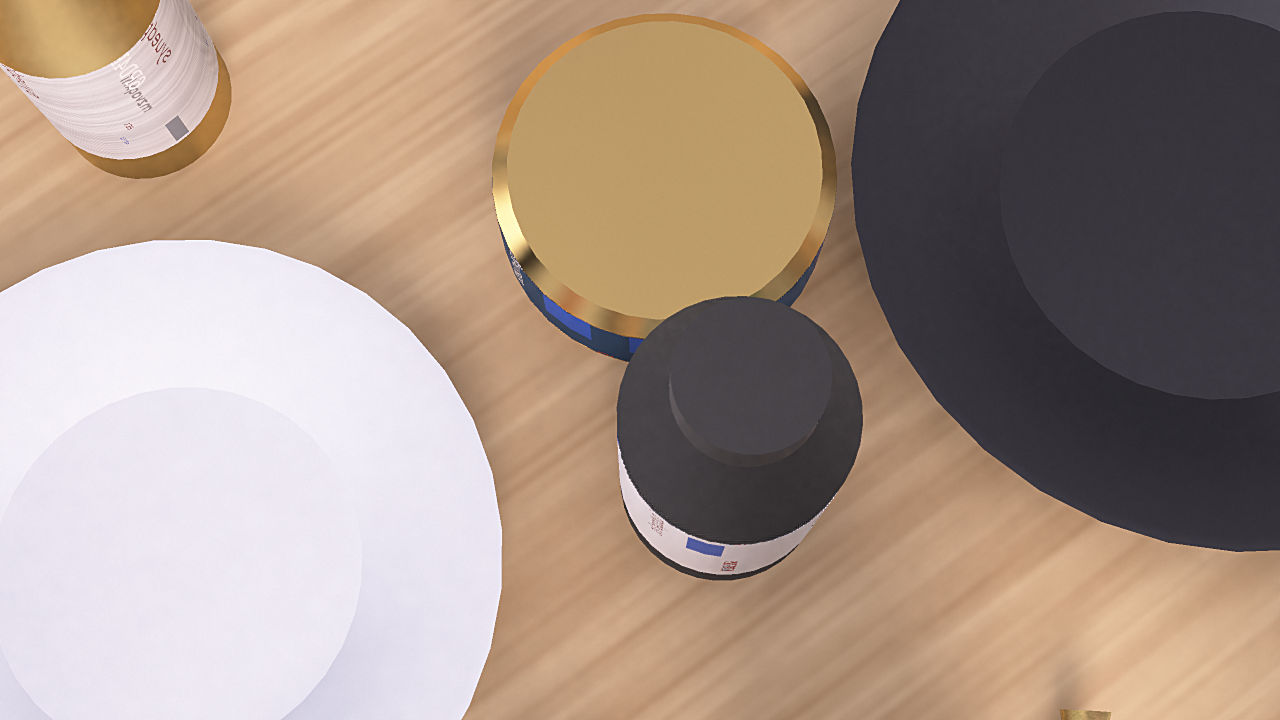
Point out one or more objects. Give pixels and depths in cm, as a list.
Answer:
- can (660, 177): 40.8 cm

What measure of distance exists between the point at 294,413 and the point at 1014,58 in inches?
8.26

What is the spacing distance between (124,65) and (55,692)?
153 mm

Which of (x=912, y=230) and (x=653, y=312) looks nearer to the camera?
(x=653, y=312)

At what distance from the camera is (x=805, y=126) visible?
0.411 m

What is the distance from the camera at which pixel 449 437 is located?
413 millimetres

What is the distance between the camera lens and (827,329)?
43.5 centimetres

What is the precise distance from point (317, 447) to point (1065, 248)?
0.654 feet

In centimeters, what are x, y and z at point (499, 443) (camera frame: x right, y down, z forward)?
(-3.6, 2.1, 42.8)

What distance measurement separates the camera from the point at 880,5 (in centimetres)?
45.6

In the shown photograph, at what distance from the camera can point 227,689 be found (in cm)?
40.9

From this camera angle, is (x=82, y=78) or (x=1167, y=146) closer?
(x=82, y=78)

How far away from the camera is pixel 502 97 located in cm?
45.0

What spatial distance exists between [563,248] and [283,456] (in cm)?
9.0

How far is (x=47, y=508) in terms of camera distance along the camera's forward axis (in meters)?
0.420

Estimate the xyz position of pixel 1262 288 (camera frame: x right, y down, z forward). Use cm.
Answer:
(16.1, -1.8, 43.3)

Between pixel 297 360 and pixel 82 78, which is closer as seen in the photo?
pixel 82 78

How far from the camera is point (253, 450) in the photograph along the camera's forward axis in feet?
1.388
